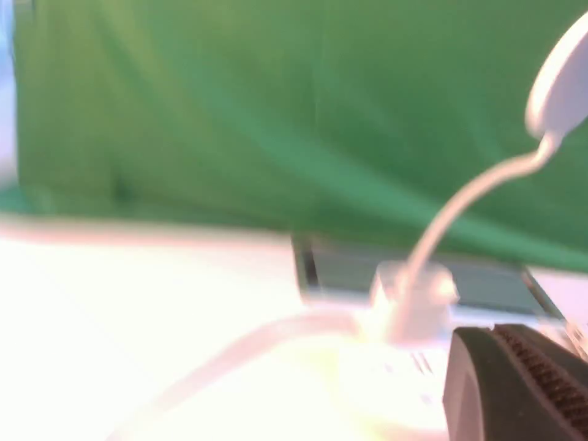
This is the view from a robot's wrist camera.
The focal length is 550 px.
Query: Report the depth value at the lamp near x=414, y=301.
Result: Roughly 448 millimeters
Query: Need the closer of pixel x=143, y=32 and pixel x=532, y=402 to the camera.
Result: Pixel x=532, y=402
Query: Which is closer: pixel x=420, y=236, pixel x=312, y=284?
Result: Pixel x=312, y=284
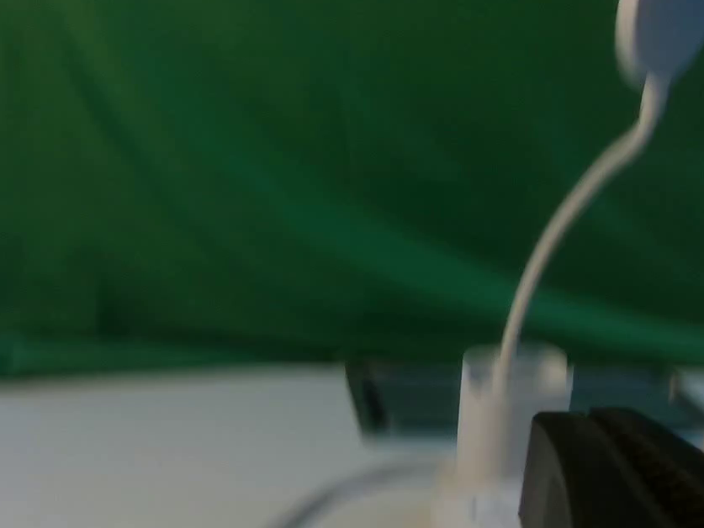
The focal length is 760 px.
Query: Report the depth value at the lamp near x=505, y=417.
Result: Roughly 465 millimeters
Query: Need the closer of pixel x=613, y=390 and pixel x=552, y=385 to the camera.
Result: Pixel x=552, y=385
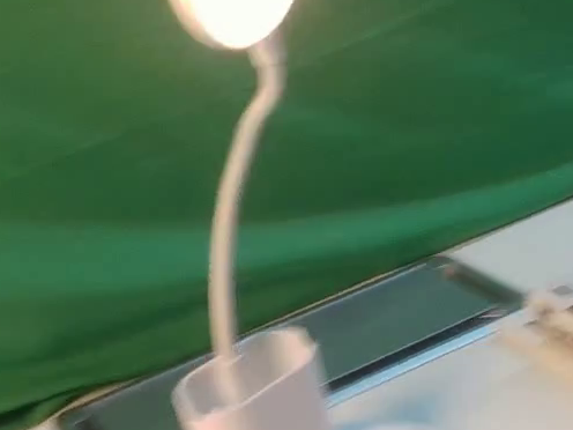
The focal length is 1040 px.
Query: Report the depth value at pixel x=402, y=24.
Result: Roughly 691 millimeters
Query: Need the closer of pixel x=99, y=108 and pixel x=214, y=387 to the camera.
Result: Pixel x=214, y=387
